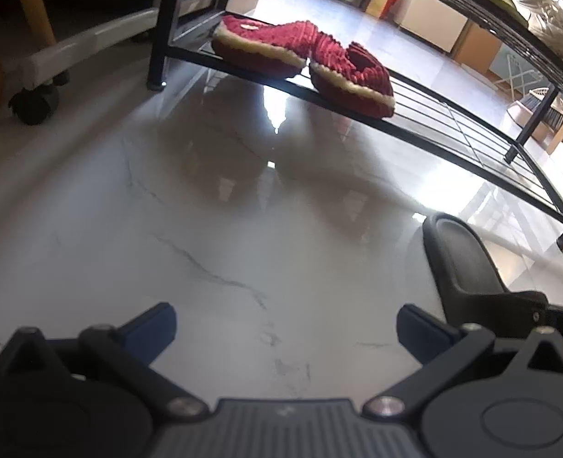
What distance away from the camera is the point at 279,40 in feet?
1.181

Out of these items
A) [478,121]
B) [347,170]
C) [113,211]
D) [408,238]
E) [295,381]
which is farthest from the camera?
[478,121]

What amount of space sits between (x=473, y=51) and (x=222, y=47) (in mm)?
2603

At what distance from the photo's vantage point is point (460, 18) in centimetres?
196.6

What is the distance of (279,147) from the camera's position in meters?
0.375

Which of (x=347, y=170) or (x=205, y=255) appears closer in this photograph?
(x=205, y=255)

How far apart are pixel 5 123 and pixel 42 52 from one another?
0.093 metres

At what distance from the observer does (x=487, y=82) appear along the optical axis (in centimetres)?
201.3

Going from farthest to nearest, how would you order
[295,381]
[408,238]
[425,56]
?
[425,56], [408,238], [295,381]

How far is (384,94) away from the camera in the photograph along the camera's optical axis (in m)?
0.373

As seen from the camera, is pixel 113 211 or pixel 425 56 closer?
pixel 113 211

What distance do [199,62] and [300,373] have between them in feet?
1.136

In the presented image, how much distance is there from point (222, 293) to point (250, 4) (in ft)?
3.110

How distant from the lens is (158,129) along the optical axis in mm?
329

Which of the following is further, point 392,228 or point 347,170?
point 347,170

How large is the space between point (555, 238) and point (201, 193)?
0.670 metres

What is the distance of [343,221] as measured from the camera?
0.322 meters

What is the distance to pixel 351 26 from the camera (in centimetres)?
136.8

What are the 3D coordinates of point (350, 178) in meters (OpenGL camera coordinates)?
(0.078, 0.057, -0.379)

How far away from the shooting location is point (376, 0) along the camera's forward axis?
7.420ft

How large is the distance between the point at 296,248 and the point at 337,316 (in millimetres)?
66

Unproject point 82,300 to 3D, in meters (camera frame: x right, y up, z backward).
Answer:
(-0.126, -0.046, -0.186)

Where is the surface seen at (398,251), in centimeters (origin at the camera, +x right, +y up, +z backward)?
(11.4, -2.2, -32.0)
